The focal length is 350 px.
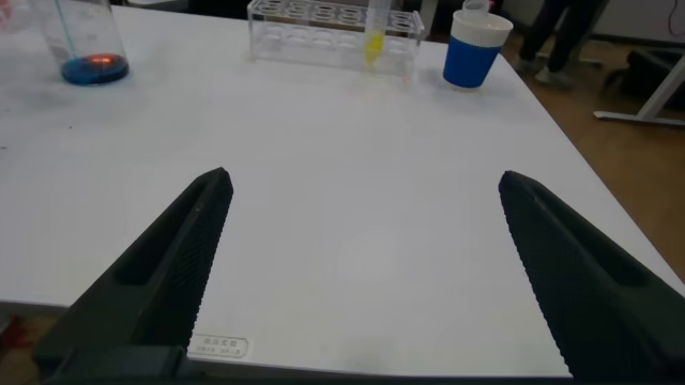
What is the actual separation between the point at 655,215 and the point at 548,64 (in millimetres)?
1237

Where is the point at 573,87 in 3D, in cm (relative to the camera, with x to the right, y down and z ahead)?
(159.3, -74.6, 235.1)

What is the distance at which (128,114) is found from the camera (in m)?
0.377

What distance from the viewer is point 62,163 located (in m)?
0.314

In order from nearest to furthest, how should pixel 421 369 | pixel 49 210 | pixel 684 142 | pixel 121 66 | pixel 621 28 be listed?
pixel 421 369
pixel 49 210
pixel 121 66
pixel 684 142
pixel 621 28

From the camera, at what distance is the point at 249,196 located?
0.306m

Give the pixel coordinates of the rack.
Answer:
[320,26]

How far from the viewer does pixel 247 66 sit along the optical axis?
0.489 meters

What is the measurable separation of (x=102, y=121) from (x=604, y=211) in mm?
518

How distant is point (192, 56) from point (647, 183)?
2035 mm

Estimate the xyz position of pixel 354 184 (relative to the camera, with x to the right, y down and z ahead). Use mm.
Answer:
(14, -11, 329)

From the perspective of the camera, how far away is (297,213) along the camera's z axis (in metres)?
0.296

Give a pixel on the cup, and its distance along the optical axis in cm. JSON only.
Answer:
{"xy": [474, 48], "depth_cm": 44.9}

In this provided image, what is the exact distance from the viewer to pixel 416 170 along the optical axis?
35.3cm

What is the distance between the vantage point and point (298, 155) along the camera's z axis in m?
0.353

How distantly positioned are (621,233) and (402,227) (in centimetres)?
20.3

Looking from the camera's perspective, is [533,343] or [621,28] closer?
[533,343]

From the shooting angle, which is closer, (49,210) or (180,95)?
(49,210)

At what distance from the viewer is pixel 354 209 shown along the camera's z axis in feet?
1.001
